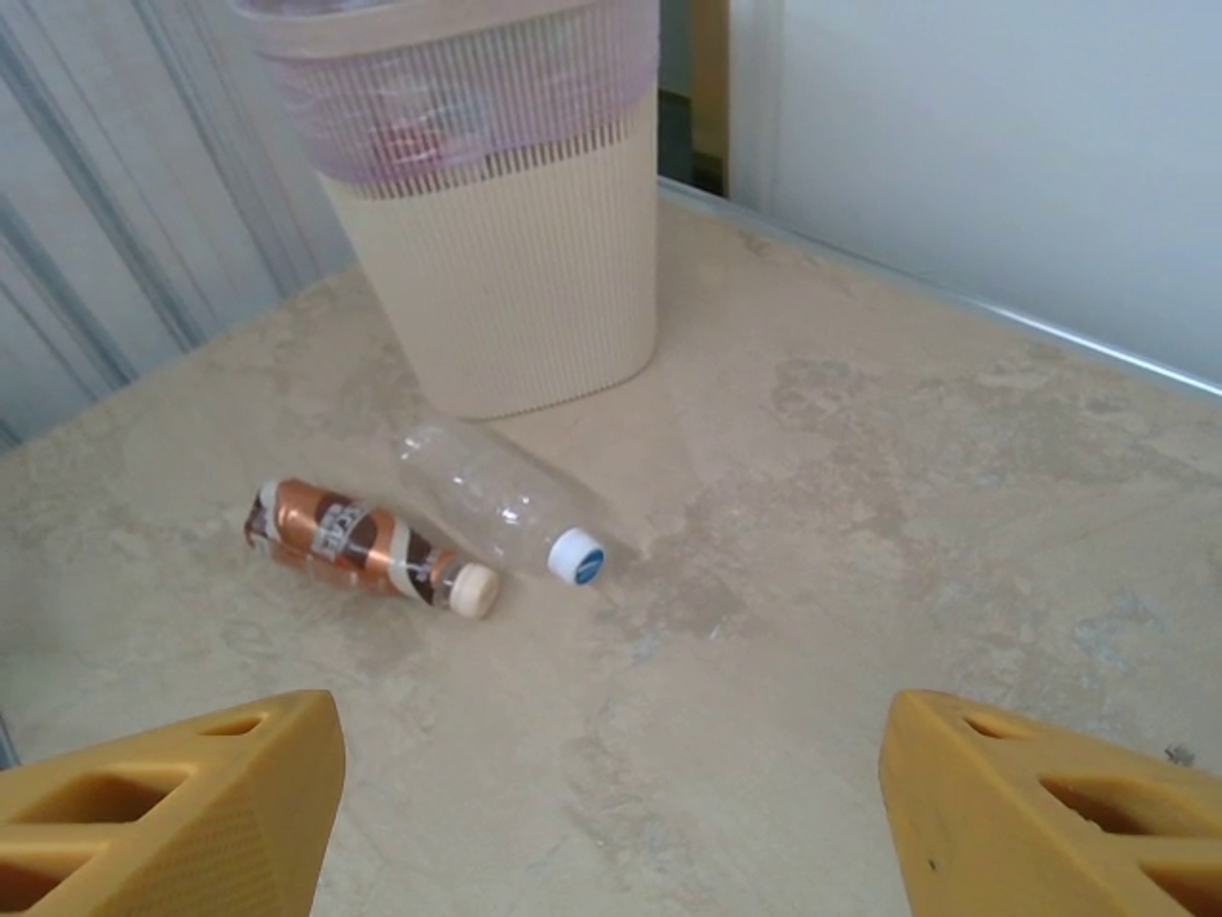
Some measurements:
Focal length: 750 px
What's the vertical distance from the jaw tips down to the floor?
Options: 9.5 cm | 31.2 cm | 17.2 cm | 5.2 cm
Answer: 31.2 cm
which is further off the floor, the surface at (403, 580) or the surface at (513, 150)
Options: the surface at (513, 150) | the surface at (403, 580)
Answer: the surface at (513, 150)
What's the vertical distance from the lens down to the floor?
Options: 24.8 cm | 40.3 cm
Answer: 40.3 cm
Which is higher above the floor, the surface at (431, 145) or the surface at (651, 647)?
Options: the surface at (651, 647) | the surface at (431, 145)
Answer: the surface at (431, 145)
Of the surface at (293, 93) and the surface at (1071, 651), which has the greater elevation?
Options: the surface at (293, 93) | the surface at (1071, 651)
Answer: the surface at (293, 93)
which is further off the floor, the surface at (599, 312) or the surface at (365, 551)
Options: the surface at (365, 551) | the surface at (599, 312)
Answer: the surface at (599, 312)
